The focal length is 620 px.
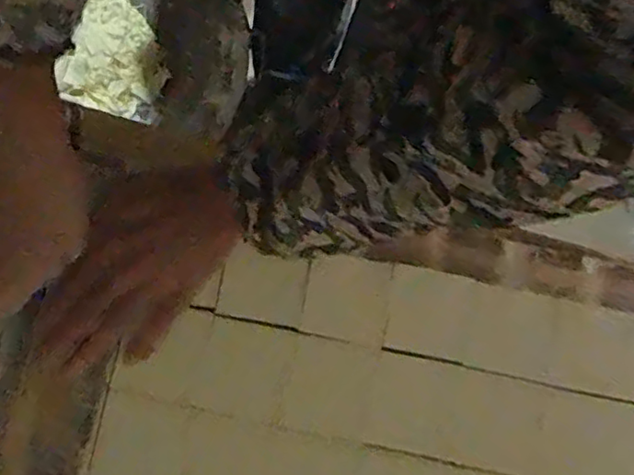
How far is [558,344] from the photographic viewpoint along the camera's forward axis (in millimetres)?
593

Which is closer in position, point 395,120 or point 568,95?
point 568,95

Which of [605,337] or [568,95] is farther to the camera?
[605,337]

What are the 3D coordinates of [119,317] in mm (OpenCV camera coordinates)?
(-157, 63, 484)

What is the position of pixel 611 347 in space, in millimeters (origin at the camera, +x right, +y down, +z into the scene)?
(235, 85, 603)

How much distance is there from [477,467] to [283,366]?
0.168 m

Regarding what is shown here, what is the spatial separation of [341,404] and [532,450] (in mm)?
152

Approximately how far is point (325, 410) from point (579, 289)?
9.89 inches

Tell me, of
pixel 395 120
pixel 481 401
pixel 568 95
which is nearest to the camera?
pixel 568 95

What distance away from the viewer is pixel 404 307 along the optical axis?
0.550m

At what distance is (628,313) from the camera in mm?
616

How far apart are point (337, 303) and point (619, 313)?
25.0 cm

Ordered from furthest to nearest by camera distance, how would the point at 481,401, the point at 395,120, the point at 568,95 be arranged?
the point at 481,401, the point at 395,120, the point at 568,95

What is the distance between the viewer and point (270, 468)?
1.712 ft

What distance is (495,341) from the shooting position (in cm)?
58.0

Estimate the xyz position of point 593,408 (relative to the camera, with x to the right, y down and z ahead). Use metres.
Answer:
(0.210, 0.130, 0.580)

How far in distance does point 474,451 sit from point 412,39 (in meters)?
0.343

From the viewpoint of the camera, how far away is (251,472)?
51.9 centimetres

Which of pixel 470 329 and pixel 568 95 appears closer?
pixel 568 95

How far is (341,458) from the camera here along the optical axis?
1.757 feet

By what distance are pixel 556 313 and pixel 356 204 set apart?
288 mm

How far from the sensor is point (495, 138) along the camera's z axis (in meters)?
0.331

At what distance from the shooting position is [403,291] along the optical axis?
0.549 meters
